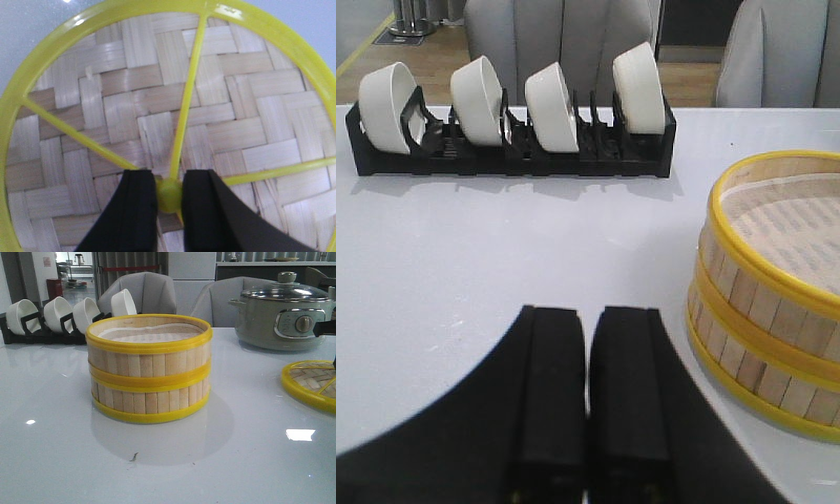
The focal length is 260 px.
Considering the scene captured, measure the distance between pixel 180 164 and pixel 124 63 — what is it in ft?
0.207

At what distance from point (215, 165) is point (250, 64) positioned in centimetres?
5.9

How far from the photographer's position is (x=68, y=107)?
143mm

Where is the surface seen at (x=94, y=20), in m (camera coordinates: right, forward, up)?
(-0.041, 0.149, 0.057)

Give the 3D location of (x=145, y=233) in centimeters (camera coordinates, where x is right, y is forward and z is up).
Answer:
(-0.7, 8.8, -3.9)

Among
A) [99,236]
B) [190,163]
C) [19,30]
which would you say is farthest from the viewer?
[19,30]

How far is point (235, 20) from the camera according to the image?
0.148 meters

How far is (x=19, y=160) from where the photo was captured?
0.148 m

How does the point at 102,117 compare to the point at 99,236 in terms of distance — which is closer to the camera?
the point at 99,236

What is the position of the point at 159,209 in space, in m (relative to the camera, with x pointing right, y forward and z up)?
(-0.003, 0.127, -0.044)

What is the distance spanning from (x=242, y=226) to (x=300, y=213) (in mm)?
86

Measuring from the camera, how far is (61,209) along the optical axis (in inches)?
5.53

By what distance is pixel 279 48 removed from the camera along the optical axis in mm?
148

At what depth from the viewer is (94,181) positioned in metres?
0.137

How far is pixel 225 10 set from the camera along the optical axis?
149mm

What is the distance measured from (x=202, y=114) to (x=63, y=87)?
0.078 meters

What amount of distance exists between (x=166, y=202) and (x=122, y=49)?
86mm

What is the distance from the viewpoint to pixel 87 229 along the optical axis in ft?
0.452

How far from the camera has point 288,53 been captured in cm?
14.8

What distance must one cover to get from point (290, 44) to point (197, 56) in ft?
0.181

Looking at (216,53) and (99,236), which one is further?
(216,53)

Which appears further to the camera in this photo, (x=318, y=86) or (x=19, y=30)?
(x=19, y=30)

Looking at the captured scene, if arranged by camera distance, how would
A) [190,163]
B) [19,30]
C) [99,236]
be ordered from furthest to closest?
[19,30]
[190,163]
[99,236]
